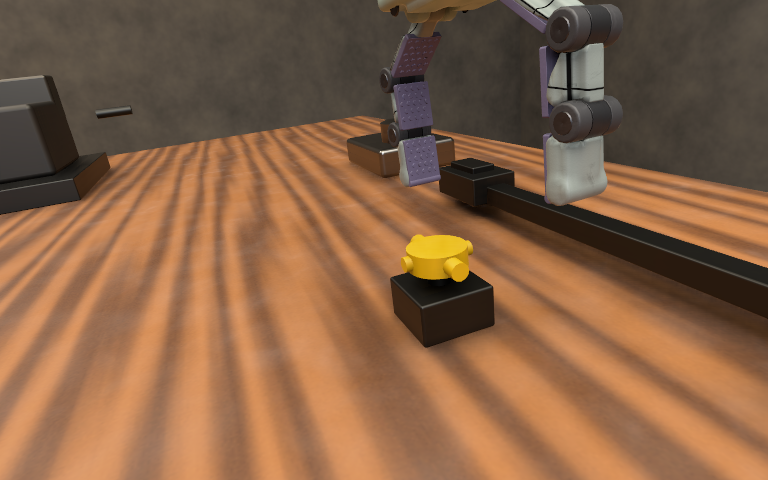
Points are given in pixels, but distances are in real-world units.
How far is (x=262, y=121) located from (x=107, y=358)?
3.144 meters

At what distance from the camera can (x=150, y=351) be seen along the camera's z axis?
0.332 meters

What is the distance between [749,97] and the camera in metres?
2.327

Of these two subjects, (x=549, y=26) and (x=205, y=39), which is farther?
(x=205, y=39)

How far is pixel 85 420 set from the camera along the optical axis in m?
0.270

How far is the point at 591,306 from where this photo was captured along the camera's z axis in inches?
12.65

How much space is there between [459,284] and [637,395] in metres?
0.116

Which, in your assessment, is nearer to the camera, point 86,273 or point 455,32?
point 86,273

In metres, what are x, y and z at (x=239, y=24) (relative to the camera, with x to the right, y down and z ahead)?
(-0.929, -1.385, 3.047)

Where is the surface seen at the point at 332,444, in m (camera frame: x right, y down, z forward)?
(-0.025, 0.100, 0.231)

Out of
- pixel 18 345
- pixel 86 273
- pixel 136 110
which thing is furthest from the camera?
pixel 136 110

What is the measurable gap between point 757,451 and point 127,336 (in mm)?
384

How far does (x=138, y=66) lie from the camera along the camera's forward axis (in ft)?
9.564

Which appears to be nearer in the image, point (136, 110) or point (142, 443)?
point (142, 443)

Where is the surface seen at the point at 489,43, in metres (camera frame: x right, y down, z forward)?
(0.826, -1.539, 3.714)

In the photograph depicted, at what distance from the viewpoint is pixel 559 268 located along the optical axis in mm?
380

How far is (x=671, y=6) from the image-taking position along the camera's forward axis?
101.77 inches

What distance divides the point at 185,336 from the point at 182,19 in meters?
3.148

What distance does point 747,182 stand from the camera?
242.8 cm

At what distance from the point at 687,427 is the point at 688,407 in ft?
0.047

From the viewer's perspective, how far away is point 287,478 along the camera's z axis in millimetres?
215

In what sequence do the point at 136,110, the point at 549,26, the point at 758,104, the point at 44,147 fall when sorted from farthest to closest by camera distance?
1. the point at 136,110
2. the point at 758,104
3. the point at 44,147
4. the point at 549,26

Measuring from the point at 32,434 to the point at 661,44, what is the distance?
3.240m
